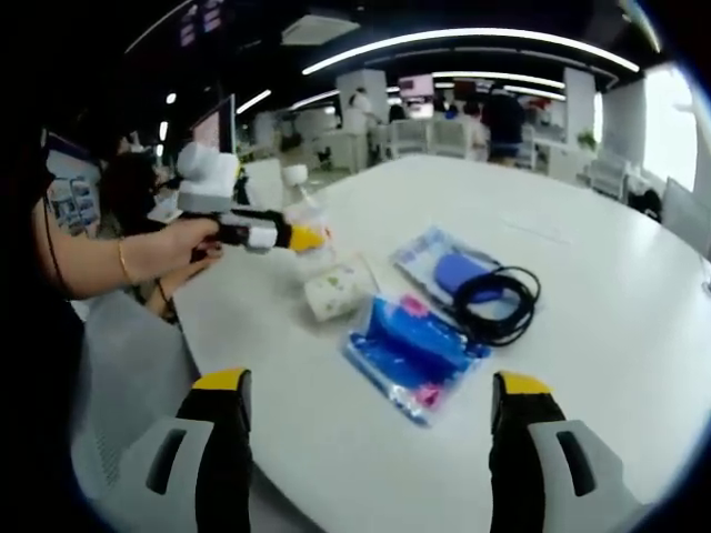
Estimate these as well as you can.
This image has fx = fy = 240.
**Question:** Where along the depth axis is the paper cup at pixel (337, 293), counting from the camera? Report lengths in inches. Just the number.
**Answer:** 10.3

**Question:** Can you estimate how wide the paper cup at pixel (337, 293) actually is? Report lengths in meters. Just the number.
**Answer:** 0.055

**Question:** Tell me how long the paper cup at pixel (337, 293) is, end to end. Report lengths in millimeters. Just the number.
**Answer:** 79

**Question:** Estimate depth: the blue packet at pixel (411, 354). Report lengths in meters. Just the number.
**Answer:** 0.218

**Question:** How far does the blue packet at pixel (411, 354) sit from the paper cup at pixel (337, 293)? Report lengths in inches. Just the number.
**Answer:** 4.1

